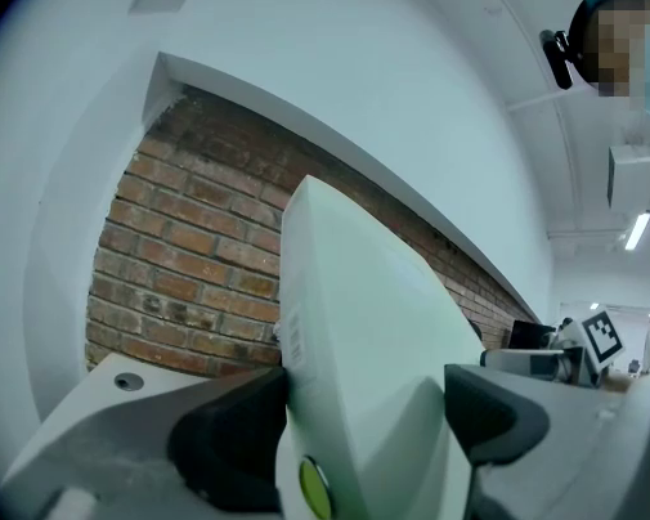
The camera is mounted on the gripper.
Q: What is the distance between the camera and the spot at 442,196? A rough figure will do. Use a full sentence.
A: The range from the camera to the spot at 442,196 is 570mm.
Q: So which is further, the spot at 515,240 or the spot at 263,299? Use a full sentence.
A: Of the spot at 515,240 and the spot at 263,299, the one sitting further away is the spot at 515,240.
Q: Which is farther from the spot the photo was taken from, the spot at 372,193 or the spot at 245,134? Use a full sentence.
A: Of the pair the spot at 372,193 and the spot at 245,134, the one farther out is the spot at 372,193.
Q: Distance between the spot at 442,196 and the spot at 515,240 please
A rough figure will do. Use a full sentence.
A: A string stretched from the spot at 442,196 to the spot at 515,240 would measure 968mm.
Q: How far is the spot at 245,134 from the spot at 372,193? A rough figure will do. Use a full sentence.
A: The 3D distance between the spot at 245,134 and the spot at 372,193 comes to 427mm.
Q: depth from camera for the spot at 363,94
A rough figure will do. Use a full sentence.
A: The spot at 363,94 lies at roughly 435mm from the camera.
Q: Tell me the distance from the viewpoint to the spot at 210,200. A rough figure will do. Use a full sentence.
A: The camera sees the spot at 210,200 at a depth of 447mm.
